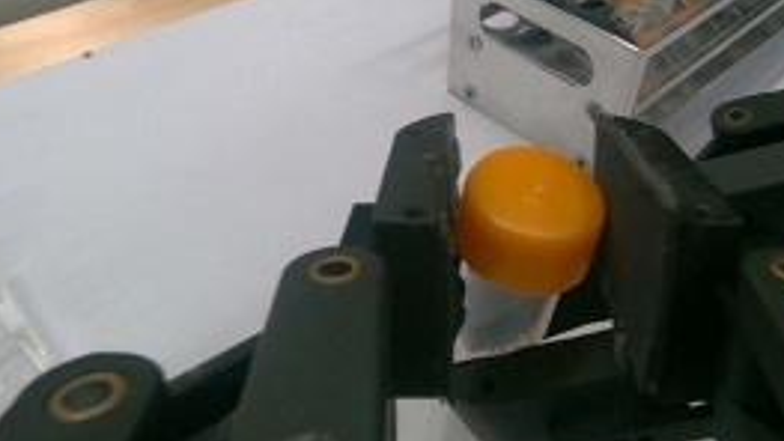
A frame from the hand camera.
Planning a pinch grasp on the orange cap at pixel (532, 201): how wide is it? 2.1cm
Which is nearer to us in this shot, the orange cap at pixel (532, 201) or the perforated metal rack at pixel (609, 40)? the orange cap
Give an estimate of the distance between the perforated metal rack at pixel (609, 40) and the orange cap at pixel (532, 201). 16.9cm
